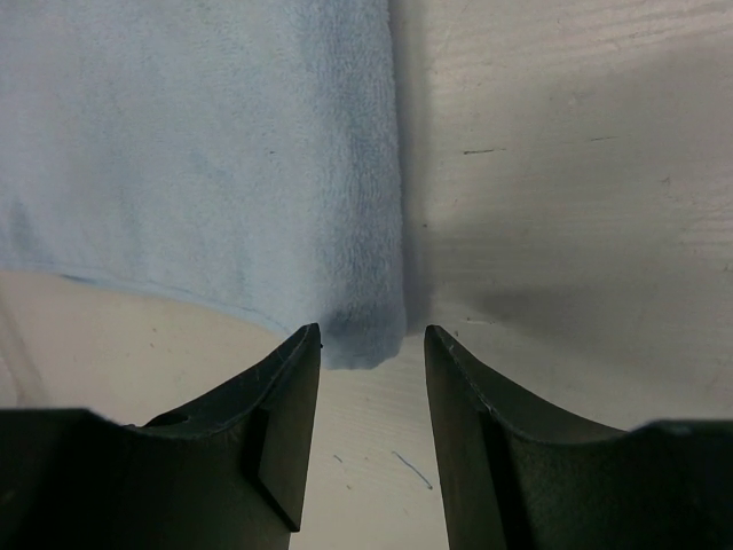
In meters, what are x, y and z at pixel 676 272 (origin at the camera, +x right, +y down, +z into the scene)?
(0.086, -0.003, 0.128)

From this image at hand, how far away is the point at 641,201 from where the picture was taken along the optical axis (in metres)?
0.12

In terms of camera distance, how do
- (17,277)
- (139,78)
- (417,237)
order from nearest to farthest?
(417,237) < (139,78) < (17,277)

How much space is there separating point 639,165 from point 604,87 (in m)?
0.02

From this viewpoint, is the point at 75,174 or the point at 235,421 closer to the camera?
the point at 235,421

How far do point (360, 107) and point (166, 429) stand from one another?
0.398 ft

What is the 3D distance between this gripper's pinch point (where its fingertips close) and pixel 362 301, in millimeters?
32

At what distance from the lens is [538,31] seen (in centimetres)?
12.4

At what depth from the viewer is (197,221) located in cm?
22.5

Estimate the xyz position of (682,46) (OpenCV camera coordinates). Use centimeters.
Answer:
(7.6, -5.8, 11.0)

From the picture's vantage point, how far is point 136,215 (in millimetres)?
249

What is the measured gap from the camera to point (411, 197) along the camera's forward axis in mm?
161

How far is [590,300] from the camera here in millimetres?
142

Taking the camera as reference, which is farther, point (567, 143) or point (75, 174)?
point (75, 174)

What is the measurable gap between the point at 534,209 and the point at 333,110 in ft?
0.25

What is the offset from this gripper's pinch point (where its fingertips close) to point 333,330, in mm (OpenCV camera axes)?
(-16, 2, 41)

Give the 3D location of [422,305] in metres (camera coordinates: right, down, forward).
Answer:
(0.018, 0.009, 0.175)

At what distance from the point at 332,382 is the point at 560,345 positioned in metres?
0.11

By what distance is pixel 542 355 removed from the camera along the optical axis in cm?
15.7

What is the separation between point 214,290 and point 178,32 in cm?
12.0

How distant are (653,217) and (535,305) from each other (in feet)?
0.15

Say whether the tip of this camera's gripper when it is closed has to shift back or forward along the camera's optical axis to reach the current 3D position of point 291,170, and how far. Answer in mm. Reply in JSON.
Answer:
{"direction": "forward", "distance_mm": 29}

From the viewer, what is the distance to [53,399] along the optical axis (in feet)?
1.43

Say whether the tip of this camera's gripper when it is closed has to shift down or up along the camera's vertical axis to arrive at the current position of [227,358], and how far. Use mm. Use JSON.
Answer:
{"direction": "down", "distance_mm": 25}

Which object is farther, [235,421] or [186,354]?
[186,354]

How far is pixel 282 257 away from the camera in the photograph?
0.652 ft

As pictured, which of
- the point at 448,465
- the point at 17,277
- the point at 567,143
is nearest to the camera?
the point at 448,465
